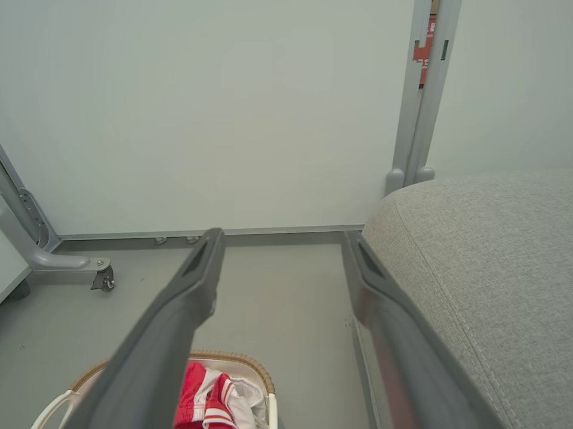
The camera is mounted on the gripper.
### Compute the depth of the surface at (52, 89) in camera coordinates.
63.8 centimeters

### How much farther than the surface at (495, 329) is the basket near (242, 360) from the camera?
18.9 centimeters

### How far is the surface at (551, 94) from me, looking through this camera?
61.6 centimeters

